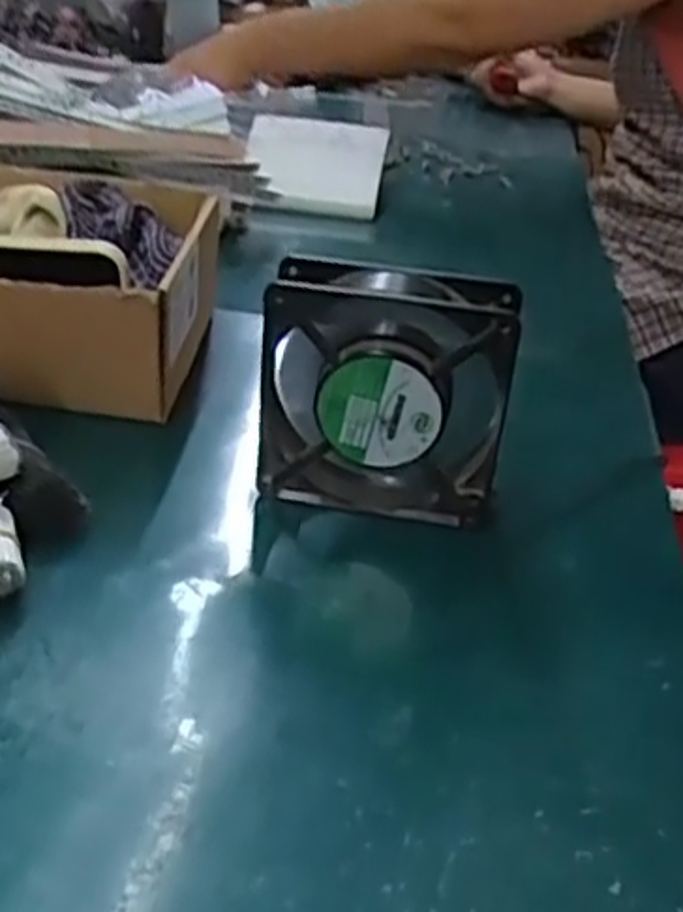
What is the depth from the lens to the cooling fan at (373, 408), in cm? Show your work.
Edges: (389, 267), (389, 516)
Physical size across the view ≈ 12.4 cm
Apparent size = 516 - 267 = 249 px
Focal length ≈ 1050 px
Depth = focal length · physical size / apparent size = 1050 · 12.4 / 249 = 52.3 cm
